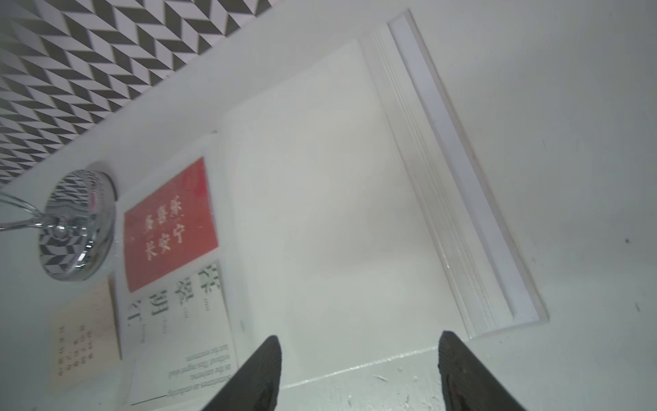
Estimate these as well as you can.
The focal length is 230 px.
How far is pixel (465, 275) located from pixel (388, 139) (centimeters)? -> 11.2 cm.
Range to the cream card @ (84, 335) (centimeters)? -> 30.2 cm.
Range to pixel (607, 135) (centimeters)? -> 14.4 cm.
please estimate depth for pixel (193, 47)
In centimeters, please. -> 32.1 cm.
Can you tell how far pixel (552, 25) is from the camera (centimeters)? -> 16.6 cm.
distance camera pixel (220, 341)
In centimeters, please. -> 21.9 cm.
